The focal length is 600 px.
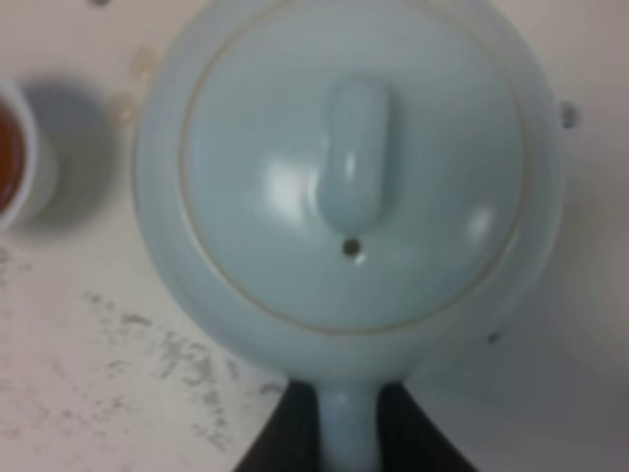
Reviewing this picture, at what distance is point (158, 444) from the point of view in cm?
20.7

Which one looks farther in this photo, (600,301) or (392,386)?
(600,301)

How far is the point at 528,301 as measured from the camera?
0.201 meters

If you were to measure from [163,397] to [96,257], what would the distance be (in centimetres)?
5.4

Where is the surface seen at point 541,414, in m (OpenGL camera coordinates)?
(0.074, -0.059, -0.200)

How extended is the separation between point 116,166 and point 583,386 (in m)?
0.175

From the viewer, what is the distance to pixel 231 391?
0.206 metres

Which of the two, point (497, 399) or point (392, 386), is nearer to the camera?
point (392, 386)

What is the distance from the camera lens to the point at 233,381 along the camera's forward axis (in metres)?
0.206

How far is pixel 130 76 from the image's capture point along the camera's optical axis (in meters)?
0.212

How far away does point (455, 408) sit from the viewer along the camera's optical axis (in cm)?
20.2

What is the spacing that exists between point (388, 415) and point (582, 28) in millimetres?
159

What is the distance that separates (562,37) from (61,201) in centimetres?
18.0

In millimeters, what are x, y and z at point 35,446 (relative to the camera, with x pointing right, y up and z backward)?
(-98, -73, -211)

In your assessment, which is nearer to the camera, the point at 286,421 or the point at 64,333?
the point at 286,421

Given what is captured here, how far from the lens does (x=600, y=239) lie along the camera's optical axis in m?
0.199

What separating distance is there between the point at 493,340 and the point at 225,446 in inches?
3.84

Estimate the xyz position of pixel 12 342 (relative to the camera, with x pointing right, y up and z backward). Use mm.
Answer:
(-107, -37, -213)

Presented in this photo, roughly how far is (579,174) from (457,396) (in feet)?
0.276

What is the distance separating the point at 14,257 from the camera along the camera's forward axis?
0.701 feet

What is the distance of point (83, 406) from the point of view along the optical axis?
0.688ft
